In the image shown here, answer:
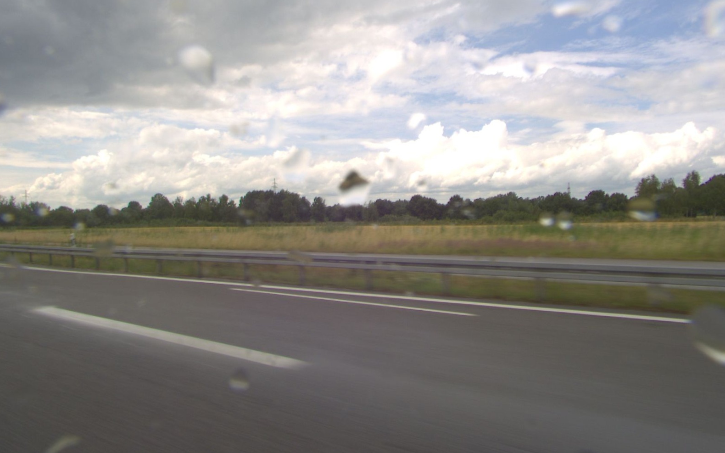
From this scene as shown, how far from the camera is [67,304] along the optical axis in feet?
28.4

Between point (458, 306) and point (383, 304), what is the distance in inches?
55.8

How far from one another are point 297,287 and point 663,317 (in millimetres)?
7581

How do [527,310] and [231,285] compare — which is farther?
[231,285]

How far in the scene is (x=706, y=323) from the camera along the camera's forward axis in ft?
24.1

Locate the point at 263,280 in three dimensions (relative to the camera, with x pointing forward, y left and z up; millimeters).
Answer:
(13046, 2881, -1509)

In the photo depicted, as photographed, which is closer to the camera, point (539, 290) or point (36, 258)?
point (539, 290)

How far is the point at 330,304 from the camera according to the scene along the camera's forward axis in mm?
8755

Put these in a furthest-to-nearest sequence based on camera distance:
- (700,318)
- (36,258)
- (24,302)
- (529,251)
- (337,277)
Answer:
1. (36,258)
2. (529,251)
3. (337,277)
4. (24,302)
5. (700,318)

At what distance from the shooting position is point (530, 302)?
383 inches

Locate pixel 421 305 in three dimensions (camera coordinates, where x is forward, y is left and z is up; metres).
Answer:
(8.71, -1.11, -1.46)

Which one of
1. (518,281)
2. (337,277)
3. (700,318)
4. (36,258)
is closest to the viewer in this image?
(700,318)

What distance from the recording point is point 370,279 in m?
13.8

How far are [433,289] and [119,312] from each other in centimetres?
657

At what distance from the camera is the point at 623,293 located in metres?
10.6

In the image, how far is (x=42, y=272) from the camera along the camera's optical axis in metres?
14.8

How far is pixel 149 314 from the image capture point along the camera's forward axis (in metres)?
7.67

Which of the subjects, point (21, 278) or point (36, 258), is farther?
point (36, 258)

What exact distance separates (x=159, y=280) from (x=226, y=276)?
80.9 inches

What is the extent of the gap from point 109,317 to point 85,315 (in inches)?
23.2

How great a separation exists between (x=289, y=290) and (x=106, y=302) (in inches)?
151

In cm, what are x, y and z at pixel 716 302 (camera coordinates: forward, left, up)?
(818, -624, -128)

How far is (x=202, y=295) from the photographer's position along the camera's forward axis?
993 cm
